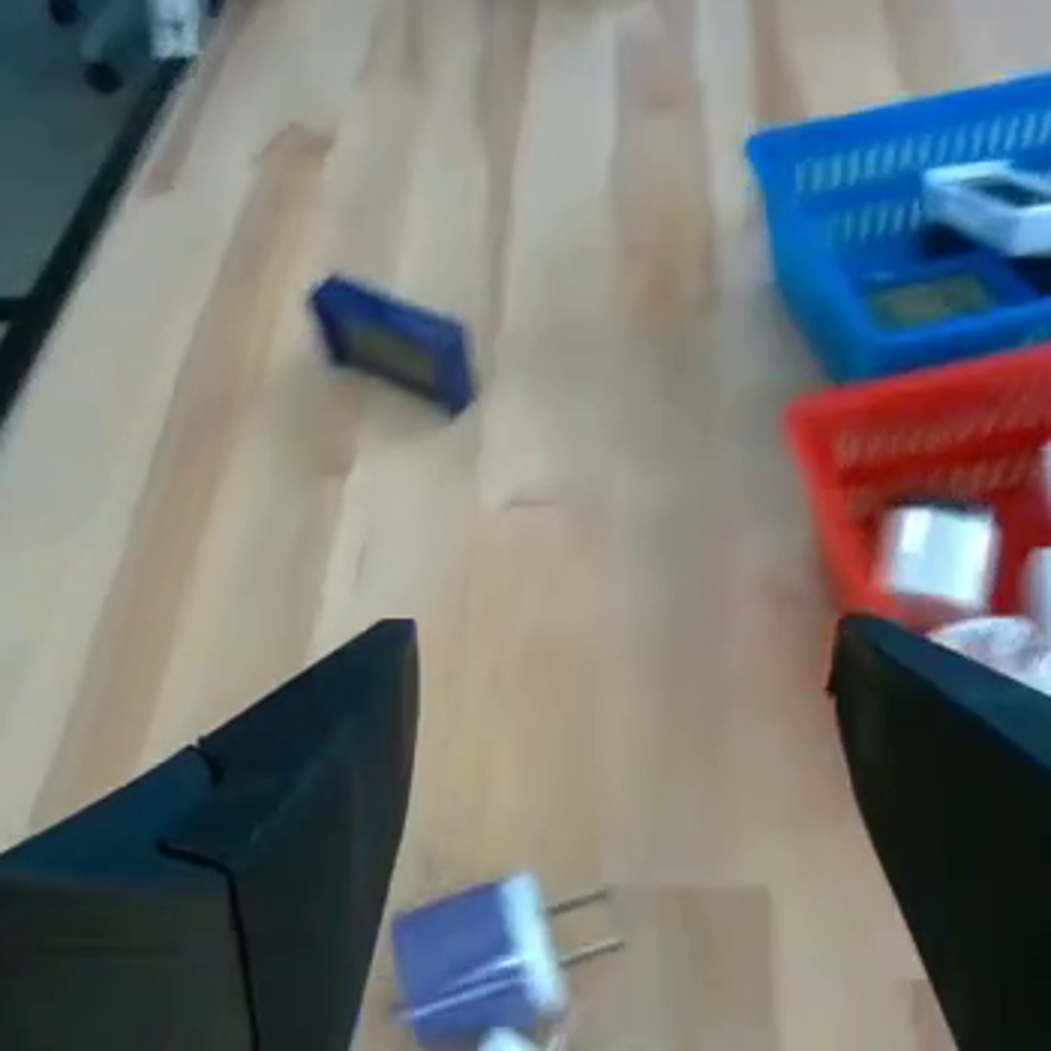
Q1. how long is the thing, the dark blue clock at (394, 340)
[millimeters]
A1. 65 mm

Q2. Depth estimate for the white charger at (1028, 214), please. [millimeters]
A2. 319 mm

